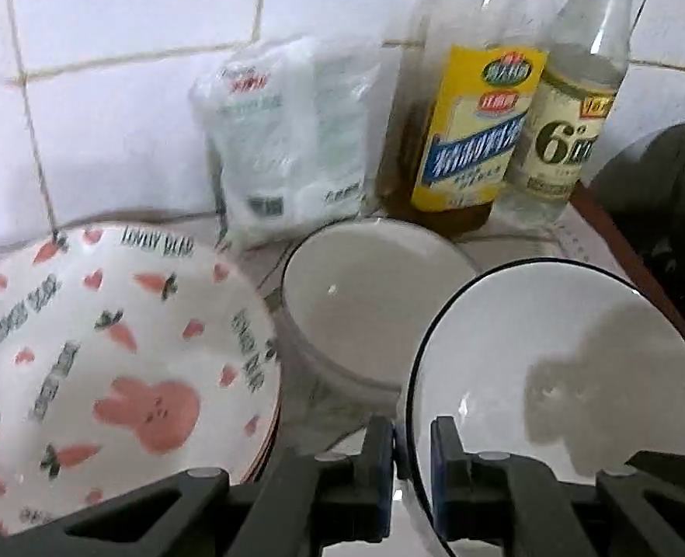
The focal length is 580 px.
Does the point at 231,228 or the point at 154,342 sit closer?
the point at 154,342

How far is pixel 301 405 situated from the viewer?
1.093 feet

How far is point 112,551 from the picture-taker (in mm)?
65

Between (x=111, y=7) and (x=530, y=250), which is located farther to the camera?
(x=530, y=250)

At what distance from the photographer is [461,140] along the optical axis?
37.2cm

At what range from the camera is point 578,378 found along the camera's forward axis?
7.22 inches

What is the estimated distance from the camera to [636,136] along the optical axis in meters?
0.516

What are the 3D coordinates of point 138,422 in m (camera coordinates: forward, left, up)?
(0.288, 0.109, -0.075)

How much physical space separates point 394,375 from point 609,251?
25.8cm

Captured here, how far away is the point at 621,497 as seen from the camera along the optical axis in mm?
76

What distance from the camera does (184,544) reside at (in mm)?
72

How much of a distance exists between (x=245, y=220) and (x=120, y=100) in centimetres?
11.7

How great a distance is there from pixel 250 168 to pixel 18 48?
0.555ft

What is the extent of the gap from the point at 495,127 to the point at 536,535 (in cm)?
34.3

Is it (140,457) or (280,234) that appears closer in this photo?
(140,457)

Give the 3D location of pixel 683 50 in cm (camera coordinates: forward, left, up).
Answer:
(44.1, -31.0, 21.7)

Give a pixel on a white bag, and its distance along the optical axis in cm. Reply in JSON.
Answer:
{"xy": [292, 142], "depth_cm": 36.0}

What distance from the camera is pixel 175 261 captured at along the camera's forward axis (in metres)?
0.343
